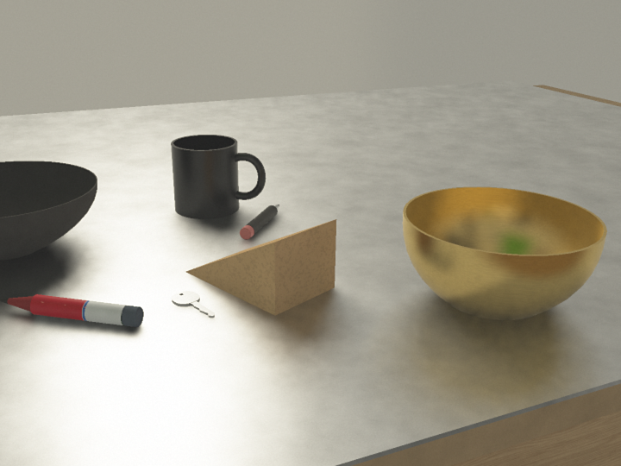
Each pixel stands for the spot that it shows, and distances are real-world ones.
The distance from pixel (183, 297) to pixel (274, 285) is 3.6 inches.
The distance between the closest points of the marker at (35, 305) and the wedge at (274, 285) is 3.4 inches.
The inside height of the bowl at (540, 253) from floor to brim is 3.0 inches.
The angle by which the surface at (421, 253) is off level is 81 deg.
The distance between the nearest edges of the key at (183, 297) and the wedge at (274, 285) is 1.0 inches.
